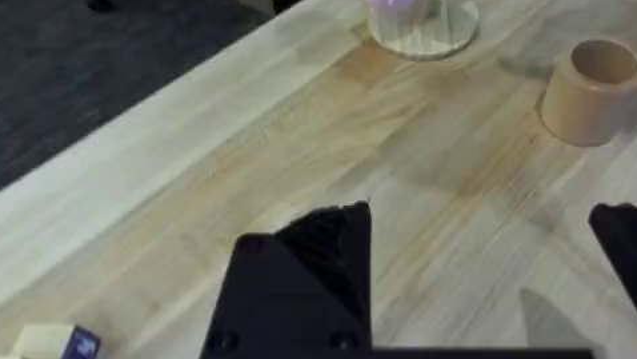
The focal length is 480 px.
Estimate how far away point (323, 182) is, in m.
0.35
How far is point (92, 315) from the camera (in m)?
0.30
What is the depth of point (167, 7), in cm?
188.7
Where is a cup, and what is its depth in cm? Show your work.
Pixel: (584, 111)
Opposite edges: (563, 139), (617, 39)
Size in pixels = sqrt((617 - 563)^2 + (139 - 39)^2) = 114 px
Real size: about 7.7 cm
Depth = focal length * real size / size in pixels = 480 * 7.7 / 114 = 32.4 cm
